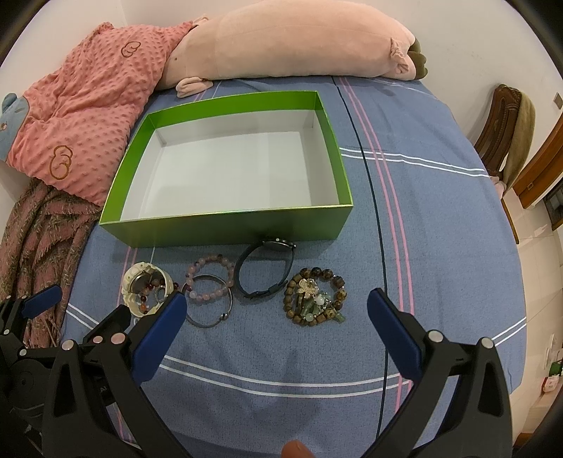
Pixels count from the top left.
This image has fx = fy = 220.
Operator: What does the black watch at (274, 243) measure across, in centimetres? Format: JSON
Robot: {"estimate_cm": 5.7}
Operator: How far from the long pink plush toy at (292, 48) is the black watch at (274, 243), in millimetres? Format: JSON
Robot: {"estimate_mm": 405}
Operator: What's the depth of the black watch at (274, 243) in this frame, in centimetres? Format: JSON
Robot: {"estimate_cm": 23.1}
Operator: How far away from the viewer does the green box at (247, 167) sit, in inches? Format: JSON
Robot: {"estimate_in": 11.6}
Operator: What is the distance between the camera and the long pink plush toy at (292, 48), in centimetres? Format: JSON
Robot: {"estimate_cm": 33.2}
